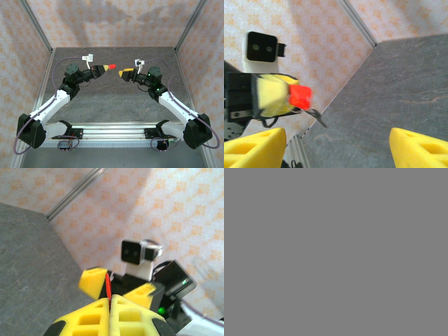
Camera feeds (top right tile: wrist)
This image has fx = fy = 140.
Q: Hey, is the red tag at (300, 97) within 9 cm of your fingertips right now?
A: Yes.
